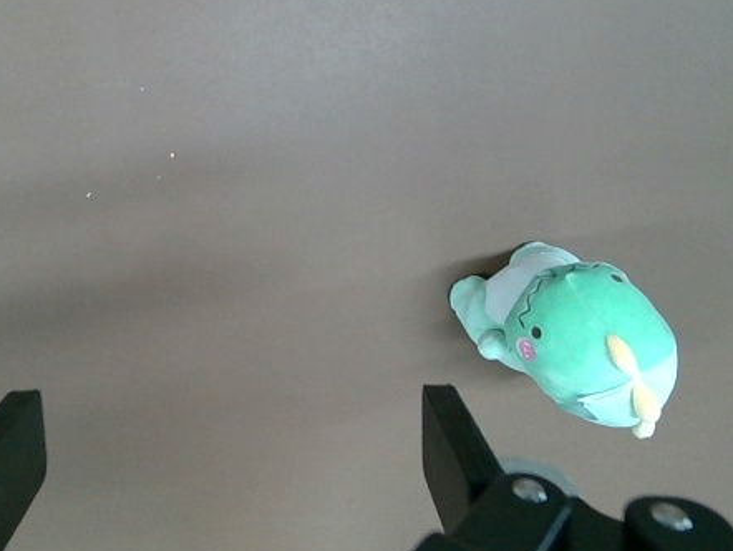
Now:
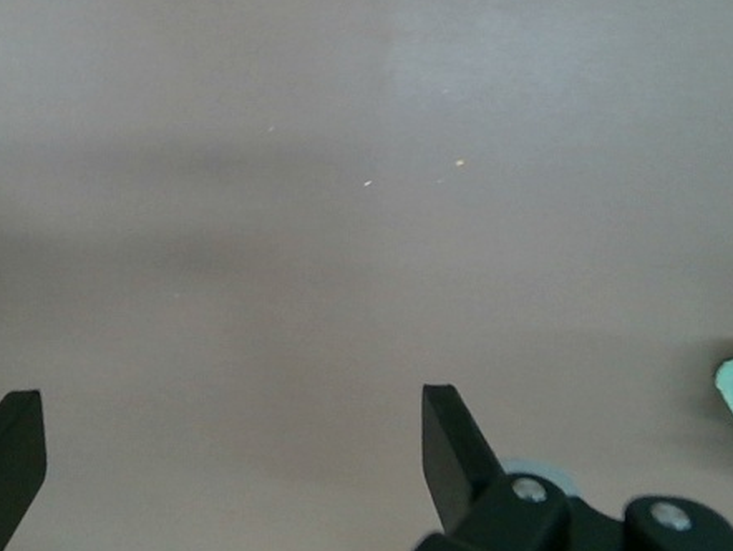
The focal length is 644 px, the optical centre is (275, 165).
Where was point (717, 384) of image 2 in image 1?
[451, 305]
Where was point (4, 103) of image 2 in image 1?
out of view
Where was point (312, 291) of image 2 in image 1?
[63, 311]
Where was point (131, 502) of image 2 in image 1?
out of view
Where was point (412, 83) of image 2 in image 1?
[108, 87]
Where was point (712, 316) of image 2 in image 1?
[433, 245]
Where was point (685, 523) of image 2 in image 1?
on the gripper
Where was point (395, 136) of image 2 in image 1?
[105, 142]
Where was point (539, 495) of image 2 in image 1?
on the gripper
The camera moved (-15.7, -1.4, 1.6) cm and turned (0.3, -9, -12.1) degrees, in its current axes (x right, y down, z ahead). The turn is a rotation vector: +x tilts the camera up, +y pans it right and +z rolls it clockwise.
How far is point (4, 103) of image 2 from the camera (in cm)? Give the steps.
Same point in image 1: out of view, so can't triangulate
Depth ≈ 60.2 cm
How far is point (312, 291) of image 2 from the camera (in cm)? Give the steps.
Same point in image 1: (63, 311)
Lens distortion: small
With the camera's turn undone = (63, 311) rotated by (-0.3, 9, 12.1) degrees = (145, 273)
Disparity in x = 145 − 312 = -167 px
Pixels from centre = 145 − 275 = -130 px
Depth = (focal length × move right − pixels from centre × move ahead) ÷ disparity = (644 × (-15.7) − (-130) × 1.6) ÷ (-167) = (-10110.8 − (-208)) ÷ (-167) = -9902.8 ÷ (-167) = 59.3 cm
